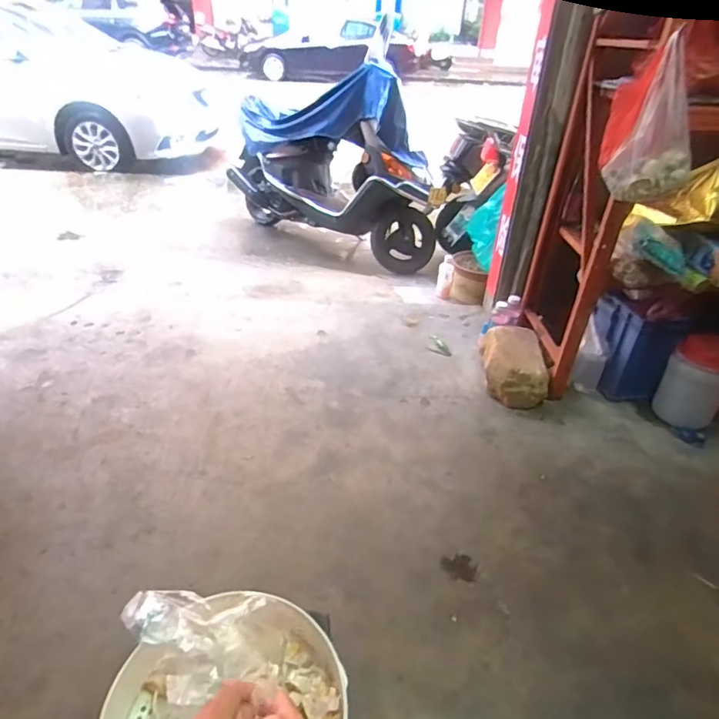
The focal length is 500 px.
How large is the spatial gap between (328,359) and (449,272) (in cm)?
106.2

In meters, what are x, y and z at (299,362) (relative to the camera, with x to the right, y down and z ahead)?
(-0.226, 0.013, 1.895)

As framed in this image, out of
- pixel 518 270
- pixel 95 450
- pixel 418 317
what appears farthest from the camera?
pixel 418 317

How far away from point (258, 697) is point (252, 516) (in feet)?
2.775

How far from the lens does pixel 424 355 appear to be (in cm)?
199.1

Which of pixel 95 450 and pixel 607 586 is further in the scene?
pixel 95 450

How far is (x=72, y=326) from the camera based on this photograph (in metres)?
2.071

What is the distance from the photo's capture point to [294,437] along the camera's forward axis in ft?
5.039

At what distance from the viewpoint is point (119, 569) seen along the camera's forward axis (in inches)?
44.54

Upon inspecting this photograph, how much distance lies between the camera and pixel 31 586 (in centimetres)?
110.3

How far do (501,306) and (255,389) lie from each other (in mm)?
1024

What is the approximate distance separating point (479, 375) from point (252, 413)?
837mm

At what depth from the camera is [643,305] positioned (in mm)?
1621

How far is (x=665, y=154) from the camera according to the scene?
1.164 m

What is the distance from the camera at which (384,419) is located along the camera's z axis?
1.600 m

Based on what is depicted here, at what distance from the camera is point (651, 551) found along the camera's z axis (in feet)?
4.152

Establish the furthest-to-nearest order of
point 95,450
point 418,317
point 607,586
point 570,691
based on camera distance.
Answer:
point 418,317 → point 95,450 → point 607,586 → point 570,691

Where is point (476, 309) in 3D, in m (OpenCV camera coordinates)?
(0.593, -0.255, 2.521)

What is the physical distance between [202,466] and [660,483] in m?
1.377

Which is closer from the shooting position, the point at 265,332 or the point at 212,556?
the point at 212,556

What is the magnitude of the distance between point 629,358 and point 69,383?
1937mm

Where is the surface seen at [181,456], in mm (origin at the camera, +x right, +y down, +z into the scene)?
(-519, 282, 1455)

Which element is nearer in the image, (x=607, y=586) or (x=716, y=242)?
(x=607, y=586)
